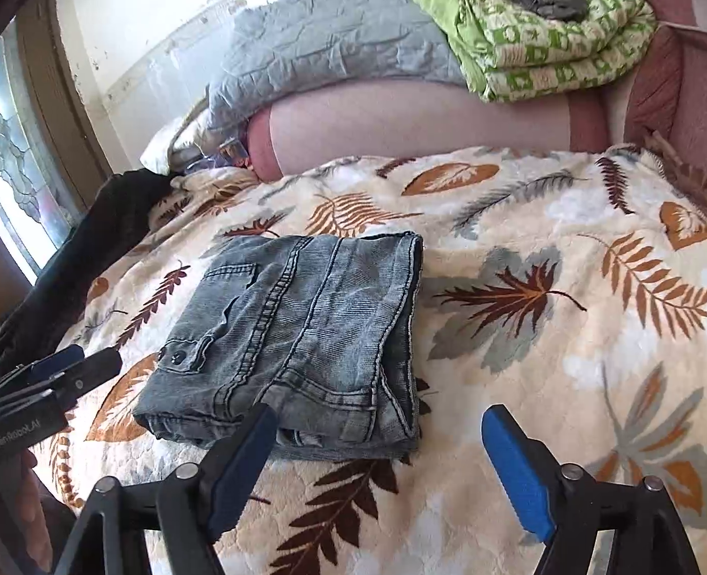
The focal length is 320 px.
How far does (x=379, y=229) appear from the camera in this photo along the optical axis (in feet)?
1.072

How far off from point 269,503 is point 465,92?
2.118 feet

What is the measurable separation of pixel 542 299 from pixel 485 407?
0.113m

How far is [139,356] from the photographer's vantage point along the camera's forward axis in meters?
0.319

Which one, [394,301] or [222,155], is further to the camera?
[222,155]

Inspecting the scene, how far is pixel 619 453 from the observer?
4.71 inches

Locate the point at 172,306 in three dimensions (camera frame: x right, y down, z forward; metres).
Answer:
(-0.246, 0.020, 0.377)

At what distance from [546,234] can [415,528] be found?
297mm

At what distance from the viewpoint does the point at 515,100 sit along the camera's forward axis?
0.428 metres

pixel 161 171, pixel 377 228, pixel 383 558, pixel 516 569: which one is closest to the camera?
pixel 516 569

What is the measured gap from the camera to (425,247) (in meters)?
0.309

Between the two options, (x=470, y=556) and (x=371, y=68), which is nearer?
(x=470, y=556)

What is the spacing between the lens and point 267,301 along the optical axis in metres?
0.240

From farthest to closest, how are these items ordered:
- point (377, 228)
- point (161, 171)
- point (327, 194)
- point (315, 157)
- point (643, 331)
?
1. point (161, 171)
2. point (315, 157)
3. point (327, 194)
4. point (377, 228)
5. point (643, 331)

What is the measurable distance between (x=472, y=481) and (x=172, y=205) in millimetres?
838

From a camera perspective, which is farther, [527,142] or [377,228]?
[527,142]

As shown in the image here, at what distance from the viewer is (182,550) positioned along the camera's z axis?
0.132ft

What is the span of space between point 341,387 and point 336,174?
45.3 centimetres

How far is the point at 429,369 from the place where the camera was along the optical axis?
0.707 feet

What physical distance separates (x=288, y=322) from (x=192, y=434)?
11.1cm

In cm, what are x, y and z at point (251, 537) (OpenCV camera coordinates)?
(-7.0, 15.6, 14.7)

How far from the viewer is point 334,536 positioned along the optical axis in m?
0.141

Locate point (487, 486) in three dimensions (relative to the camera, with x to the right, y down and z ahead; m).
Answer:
(0.074, 0.111, 0.140)
